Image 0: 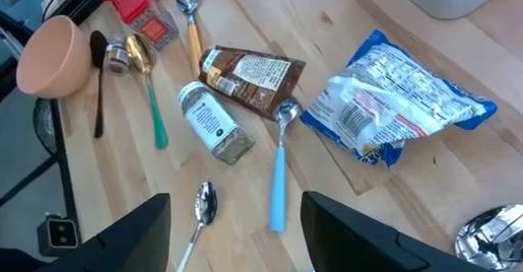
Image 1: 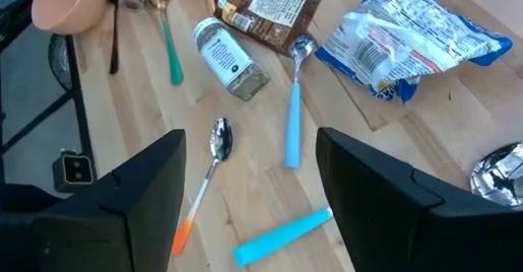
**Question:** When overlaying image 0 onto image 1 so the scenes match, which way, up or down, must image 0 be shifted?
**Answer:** up

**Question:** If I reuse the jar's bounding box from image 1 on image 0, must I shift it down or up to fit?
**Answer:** down

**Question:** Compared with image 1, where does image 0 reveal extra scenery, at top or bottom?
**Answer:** top

